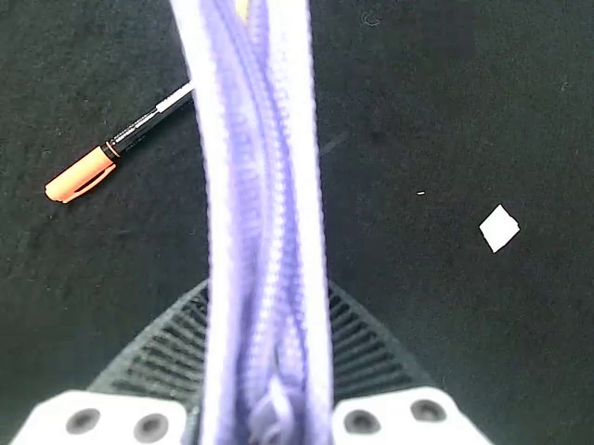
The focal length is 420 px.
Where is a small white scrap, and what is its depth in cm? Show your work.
Location: (499, 227)
Opposite edges: (486, 239), (510, 217)
Size in pixels = √((510 − 486)² + (239 − 217)²) = 33 px
Real size ≈ 2.1 cm
Distance = focal length × real size ÷ size in pixels = 420 × 2.1 ÷ 33 = 26.7 cm
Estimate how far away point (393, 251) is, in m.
0.26
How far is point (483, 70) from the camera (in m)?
0.26
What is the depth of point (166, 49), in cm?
25.0
